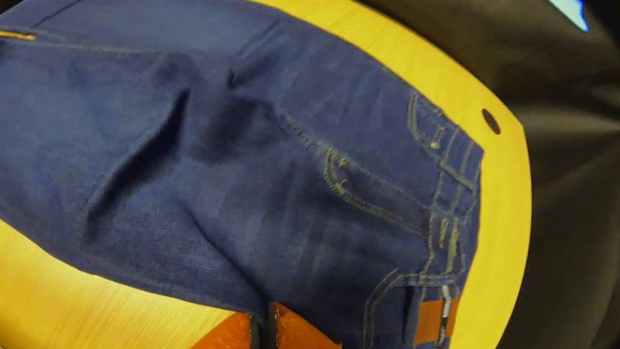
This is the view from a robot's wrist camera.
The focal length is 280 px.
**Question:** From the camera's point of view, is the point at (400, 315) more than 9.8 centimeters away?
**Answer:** Yes.

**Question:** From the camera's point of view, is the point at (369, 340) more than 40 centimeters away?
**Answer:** No.

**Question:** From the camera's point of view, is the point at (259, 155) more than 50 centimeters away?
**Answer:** No.

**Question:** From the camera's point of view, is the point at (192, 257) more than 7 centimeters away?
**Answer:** Yes.

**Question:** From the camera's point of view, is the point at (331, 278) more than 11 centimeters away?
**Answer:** Yes.

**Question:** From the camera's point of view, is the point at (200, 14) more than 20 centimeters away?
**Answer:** Yes.

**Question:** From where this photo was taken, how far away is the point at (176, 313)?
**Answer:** 13.7 centimeters.

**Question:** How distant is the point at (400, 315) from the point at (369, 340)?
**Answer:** 3.4 centimeters.

